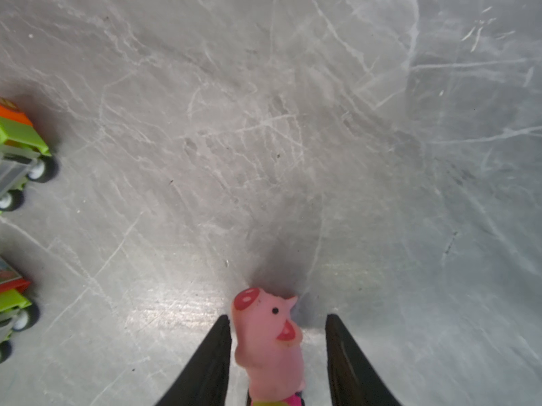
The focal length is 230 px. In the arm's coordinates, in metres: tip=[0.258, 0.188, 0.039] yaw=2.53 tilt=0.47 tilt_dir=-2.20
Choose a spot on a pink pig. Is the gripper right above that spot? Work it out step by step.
Pink pig: pixel (269, 351)
Spot straight below the gripper: (280, 323)
Gap right in the image ≈ -0.004 m
Gap up in the image ≈ -0.009 m
Image right, in the arm's axes = (cos(yaw), sin(yaw)) = (cos(2.53), sin(2.53)) = (-0.819, 0.574)
Image up, in the arm's axes = (-sin(yaw), cos(yaw)) = (-0.574, -0.819)
Move = gap right · image right + gap up · image up = -0.004 · (-0.819, 0.574) + (-0.009) · (-0.574, -0.819) = (0.008, 0.005) m
New position = tip + move = (0.258, 0.188) + (0.008, 0.005) = (0.266, 0.193) m
Distance to move = √(0.008² + 0.005²) = 0.009 m
Lined up (within 0.02 m)? 0.009 < 0.02, so yes
